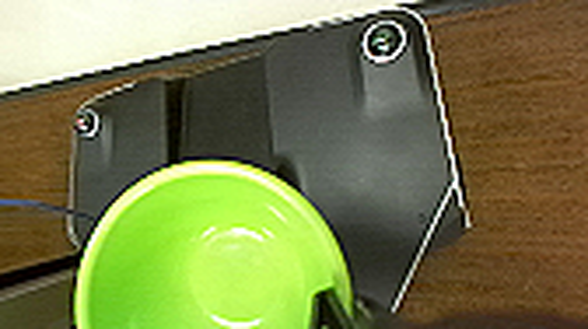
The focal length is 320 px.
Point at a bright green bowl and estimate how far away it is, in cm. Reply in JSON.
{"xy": [211, 253], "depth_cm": 17.3}
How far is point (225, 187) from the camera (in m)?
0.168
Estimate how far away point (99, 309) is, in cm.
15.3
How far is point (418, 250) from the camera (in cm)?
36.8
